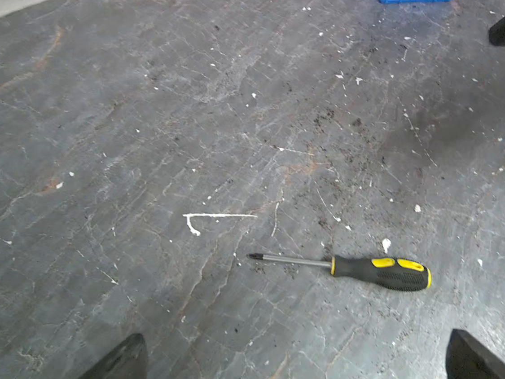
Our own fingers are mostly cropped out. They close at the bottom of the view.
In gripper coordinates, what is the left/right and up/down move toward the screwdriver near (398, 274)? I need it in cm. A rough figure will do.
9 cm right, then 9 cm down

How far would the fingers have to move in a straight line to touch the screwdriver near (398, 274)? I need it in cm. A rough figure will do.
19 cm

